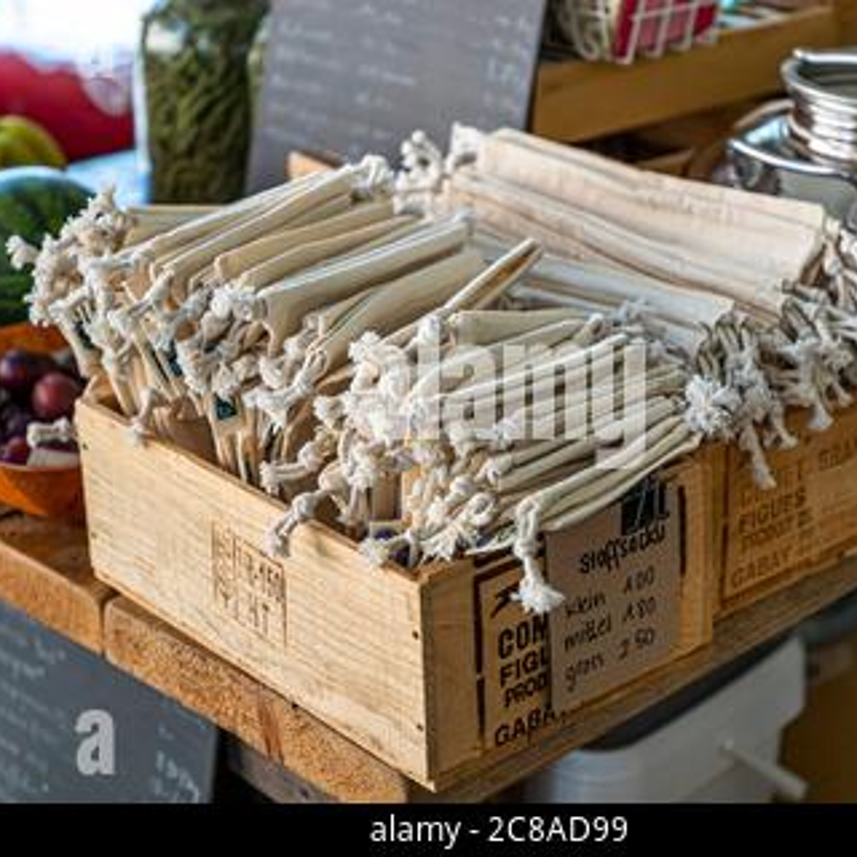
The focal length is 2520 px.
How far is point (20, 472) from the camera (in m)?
1.81
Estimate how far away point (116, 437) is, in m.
1.69
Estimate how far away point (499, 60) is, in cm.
212.5
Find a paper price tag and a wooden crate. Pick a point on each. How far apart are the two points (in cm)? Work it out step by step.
Paper price tag: pixel (614, 595), depth ≈ 161.1 cm
Wooden crate: pixel (338, 606), depth ≈ 156.5 cm
Offset across the image ≈ 17.4 cm
Depth offset = 161.1 − 156.5 = 4.6 cm
Straight-line distance = √(offset across the image² + depth offset²) = √(17.4² + 4.6²) = 18.0 cm
